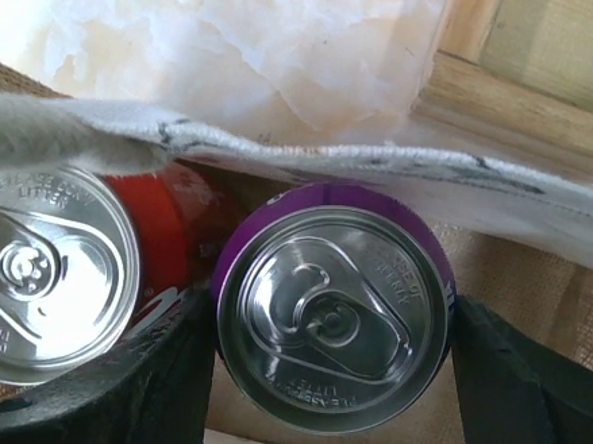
**Question:** Hey, how wide's the purple beverage can at 332,284? I need it in centimeters. No need to be exact.
**Answer:** About 6 centimeters

**Question:** Estimate how far from the lens the red can at 56,263 is. I need it in centimeters. No need to be exact.
**Answer:** About 12 centimeters

**Question:** the depth at the purple beverage can at 332,284? I need it in centimeters. No need to be exact.
**Answer:** About 12 centimeters

**Question:** Not the pixel distance, the real one: how far is the purple beverage can at 332,284 from the red can at 56,263? I need it in centimeters. No need to be exact.
**Answer:** About 6 centimeters

